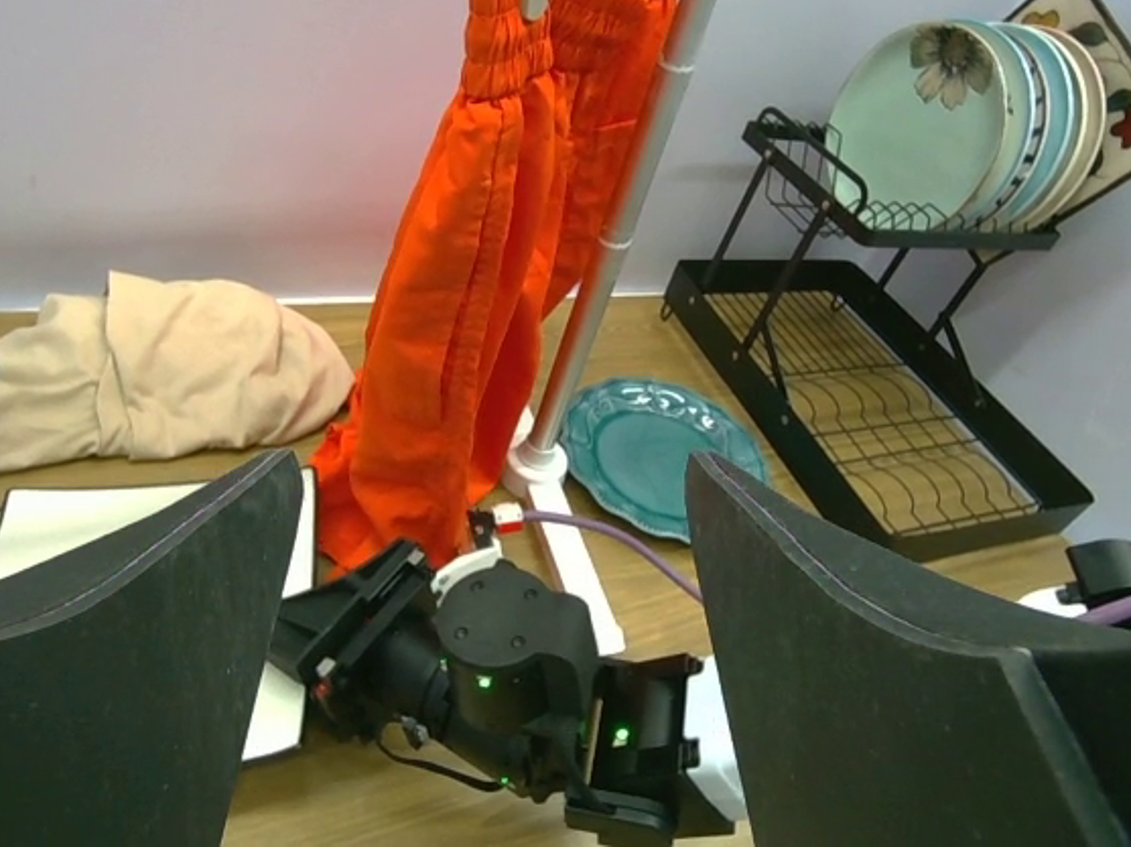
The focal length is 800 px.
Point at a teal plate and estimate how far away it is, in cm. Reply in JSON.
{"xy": [632, 431], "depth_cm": 77.2}
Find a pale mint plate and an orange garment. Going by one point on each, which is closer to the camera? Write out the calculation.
Pale mint plate: at (920, 110), depth ≈ 75.0 cm
Orange garment: at (573, 66), depth ≈ 41.7 cm
Depths: 41.7 < 75.0
Closer: orange garment
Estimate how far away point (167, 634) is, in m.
0.094
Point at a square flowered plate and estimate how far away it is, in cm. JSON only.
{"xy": [1067, 5], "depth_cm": 74.8}
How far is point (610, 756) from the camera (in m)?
0.389
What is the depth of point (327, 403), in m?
0.696
